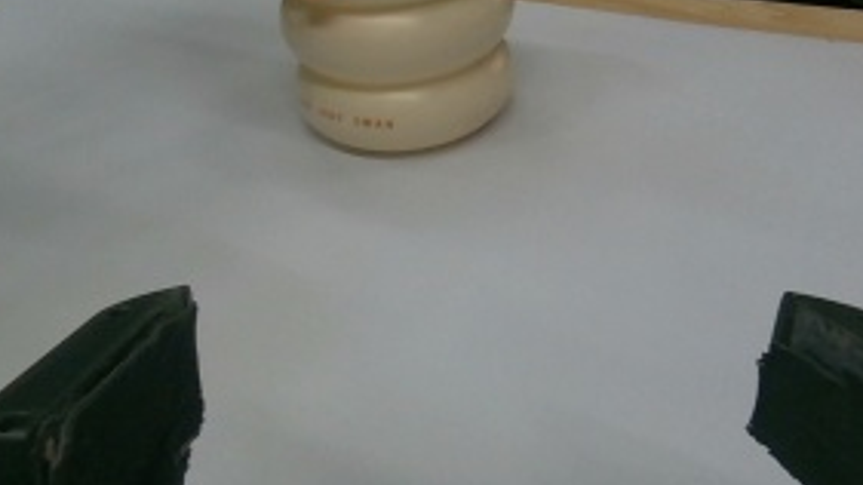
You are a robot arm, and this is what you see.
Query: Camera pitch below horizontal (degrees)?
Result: 39
